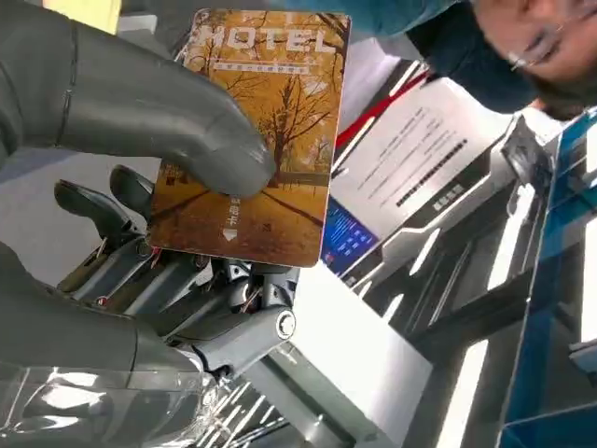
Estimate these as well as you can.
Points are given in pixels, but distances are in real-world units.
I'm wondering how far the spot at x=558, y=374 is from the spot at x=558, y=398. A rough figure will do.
17 cm
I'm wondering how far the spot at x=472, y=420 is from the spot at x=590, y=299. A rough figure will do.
103 cm
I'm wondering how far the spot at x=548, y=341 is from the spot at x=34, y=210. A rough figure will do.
316 cm
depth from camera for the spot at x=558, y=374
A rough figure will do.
244 cm
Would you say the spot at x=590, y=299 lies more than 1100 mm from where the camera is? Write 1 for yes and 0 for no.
1
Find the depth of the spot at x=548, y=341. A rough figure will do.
272 cm
